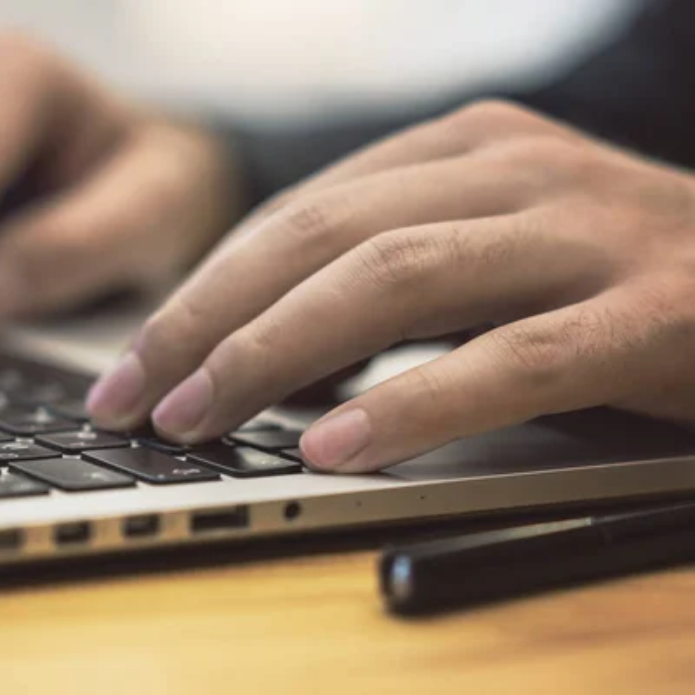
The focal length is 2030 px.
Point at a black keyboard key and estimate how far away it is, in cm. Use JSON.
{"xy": [152, 466], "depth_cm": 45.5}
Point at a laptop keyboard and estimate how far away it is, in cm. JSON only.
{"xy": [6, 435], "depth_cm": 50.0}
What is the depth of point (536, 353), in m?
0.465
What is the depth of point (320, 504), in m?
0.436
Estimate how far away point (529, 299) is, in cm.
49.3
